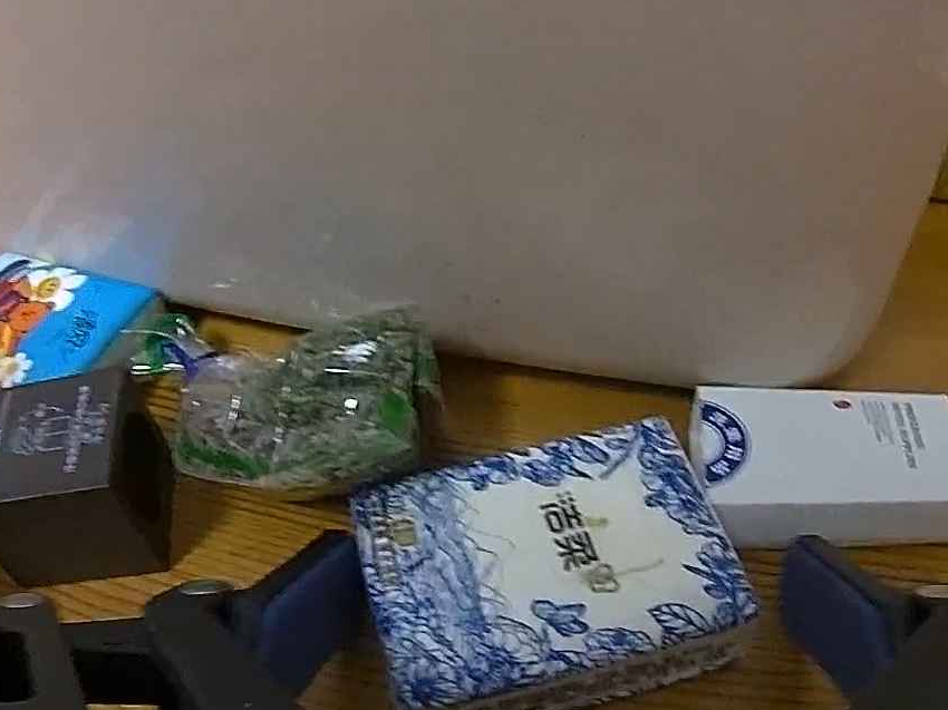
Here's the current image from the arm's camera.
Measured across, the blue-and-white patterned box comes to 6.3 cm.
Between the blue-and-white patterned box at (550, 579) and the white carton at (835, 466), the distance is 6.5 cm.
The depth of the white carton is 16.4 cm.
